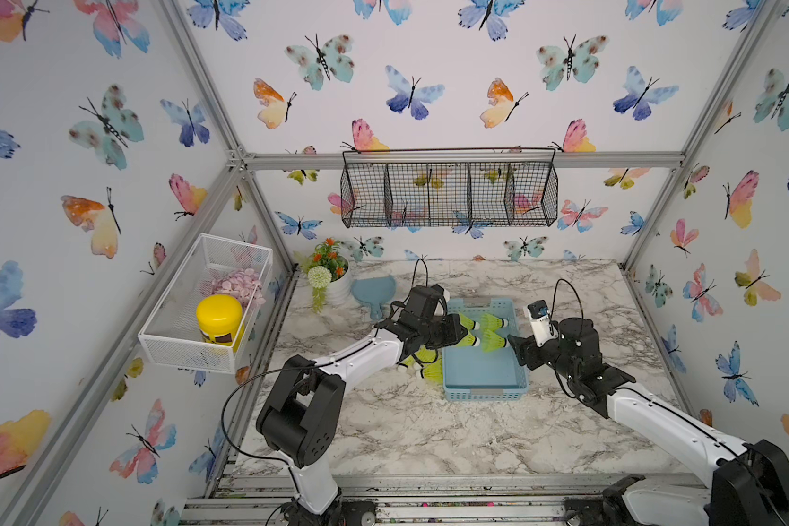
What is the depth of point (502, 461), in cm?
83.5
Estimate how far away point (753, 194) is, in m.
0.763
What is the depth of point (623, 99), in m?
0.860
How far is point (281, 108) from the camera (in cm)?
86.8
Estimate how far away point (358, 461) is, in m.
0.834
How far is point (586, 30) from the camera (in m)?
0.754
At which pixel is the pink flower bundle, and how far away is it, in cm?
(246, 284), 70.5 cm
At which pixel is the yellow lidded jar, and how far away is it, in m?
(219, 317), 0.641 m
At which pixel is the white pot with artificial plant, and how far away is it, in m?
(326, 270), 1.014 m
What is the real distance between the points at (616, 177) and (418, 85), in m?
0.608
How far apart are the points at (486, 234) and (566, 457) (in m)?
0.696
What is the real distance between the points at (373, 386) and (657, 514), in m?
0.663
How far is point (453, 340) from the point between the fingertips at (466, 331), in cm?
11.0
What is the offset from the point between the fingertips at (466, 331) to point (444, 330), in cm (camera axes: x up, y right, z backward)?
1.2, -5.7, 10.0
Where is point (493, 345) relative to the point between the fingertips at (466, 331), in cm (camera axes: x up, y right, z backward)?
-4.7, 8.1, -9.0
